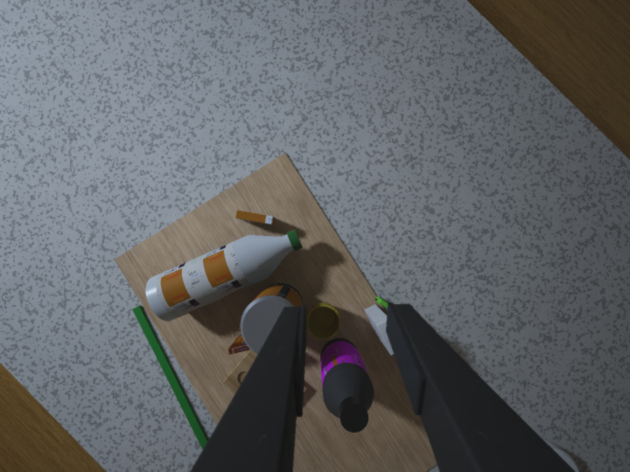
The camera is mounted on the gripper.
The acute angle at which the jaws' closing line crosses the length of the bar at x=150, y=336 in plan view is 64 degrees.
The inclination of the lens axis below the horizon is 88 degrees.
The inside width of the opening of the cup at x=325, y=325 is 5 cm.
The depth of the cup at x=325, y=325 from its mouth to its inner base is 3 cm.
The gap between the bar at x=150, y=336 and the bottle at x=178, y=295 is 6 cm.
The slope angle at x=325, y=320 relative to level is 0 degrees.
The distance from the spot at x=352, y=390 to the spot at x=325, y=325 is 13 cm.
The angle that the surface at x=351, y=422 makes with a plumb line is 90 degrees.
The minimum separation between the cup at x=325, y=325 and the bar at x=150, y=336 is 23 cm.
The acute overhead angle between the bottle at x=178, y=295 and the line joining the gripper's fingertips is 22 degrees.
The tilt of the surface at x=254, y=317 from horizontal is 0 degrees.
